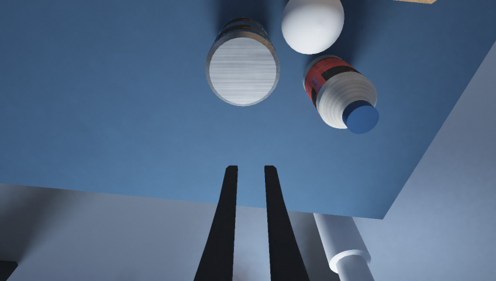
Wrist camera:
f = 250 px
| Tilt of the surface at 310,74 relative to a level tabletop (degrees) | 90 |
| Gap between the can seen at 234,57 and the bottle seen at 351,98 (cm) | 6 |
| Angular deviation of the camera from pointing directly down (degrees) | 32 |
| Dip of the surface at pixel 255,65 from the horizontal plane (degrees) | 0 |
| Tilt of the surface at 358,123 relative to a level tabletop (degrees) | 0 |
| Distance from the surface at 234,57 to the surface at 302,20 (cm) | 9 |
